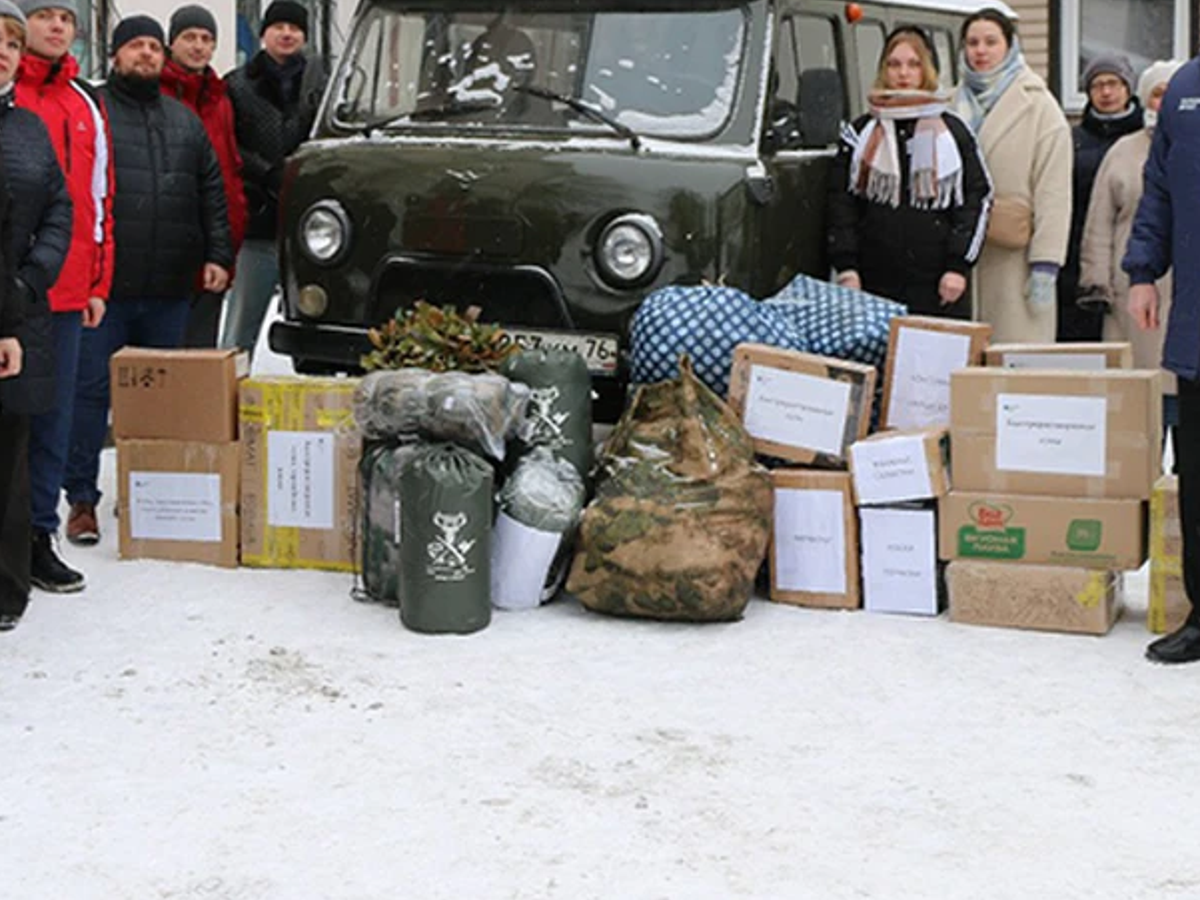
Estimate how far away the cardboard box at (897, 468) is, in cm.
571.5
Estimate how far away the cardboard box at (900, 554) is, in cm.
573.0
